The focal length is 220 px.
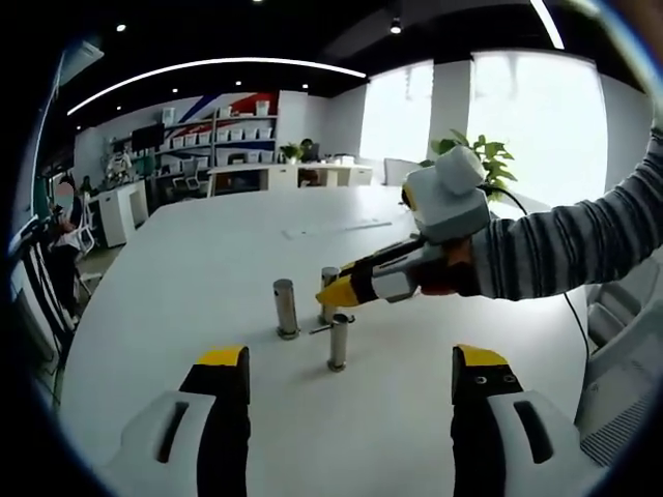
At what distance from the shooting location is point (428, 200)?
165mm

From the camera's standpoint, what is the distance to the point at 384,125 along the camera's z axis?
11.606 feet

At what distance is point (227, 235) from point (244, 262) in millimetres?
153

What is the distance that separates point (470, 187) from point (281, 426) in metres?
0.24

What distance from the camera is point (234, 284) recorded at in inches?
11.61

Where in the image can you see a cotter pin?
[318, 329]

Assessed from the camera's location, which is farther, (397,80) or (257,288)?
(397,80)

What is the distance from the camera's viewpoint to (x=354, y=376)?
18.2 centimetres

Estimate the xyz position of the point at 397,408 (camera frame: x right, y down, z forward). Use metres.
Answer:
(0.045, 0.134, 0.150)

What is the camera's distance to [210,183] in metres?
2.50

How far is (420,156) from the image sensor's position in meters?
3.03

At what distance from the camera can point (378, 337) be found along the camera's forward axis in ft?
0.76

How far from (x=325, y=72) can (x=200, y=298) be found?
554.0cm

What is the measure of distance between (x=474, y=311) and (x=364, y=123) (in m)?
4.64

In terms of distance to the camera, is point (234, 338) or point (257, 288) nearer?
point (234, 338)

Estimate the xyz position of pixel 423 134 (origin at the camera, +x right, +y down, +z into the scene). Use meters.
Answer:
(1.196, -1.818, 2.864)

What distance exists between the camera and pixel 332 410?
0.15 metres

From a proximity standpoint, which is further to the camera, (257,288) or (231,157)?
(231,157)
